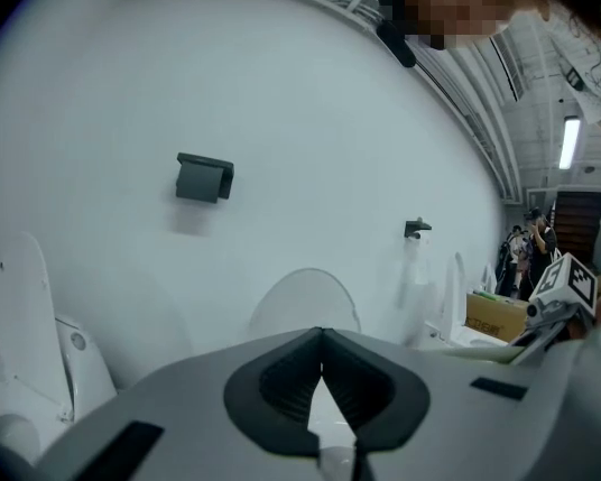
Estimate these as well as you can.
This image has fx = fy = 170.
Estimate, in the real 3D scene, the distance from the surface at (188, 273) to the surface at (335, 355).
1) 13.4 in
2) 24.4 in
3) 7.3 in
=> 2)
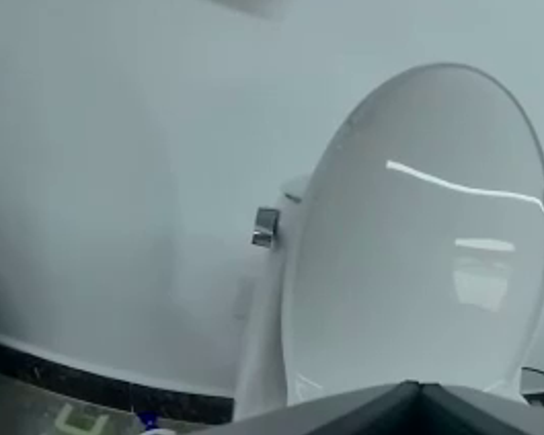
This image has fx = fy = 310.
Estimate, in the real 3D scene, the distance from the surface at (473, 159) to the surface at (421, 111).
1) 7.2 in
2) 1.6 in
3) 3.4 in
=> 3)
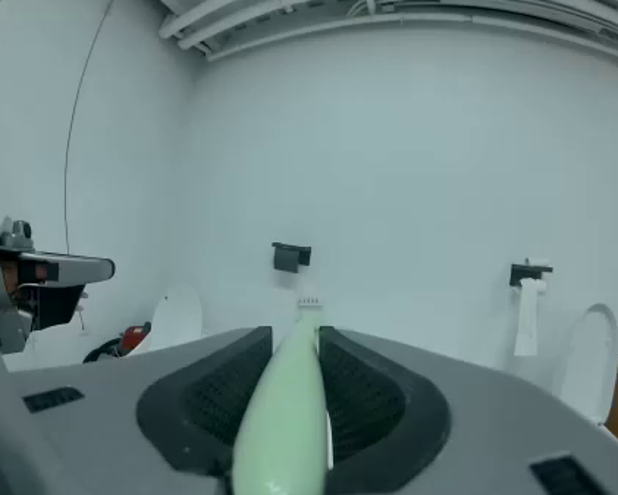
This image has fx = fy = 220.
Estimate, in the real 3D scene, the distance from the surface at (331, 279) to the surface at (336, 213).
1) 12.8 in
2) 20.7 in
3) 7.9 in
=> 1)
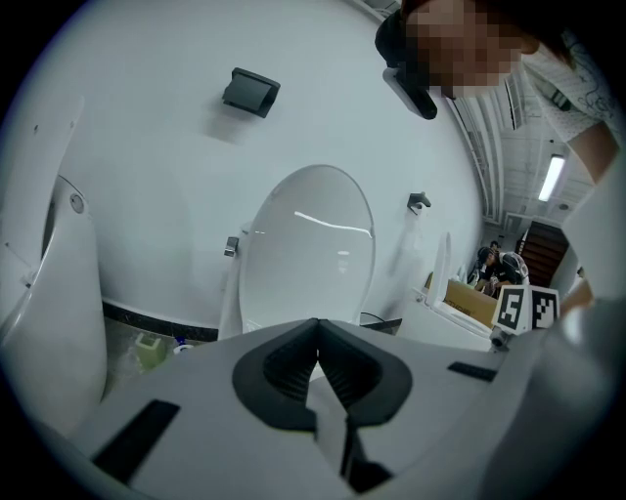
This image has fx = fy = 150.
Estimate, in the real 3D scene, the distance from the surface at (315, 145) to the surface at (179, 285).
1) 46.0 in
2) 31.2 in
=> 2)
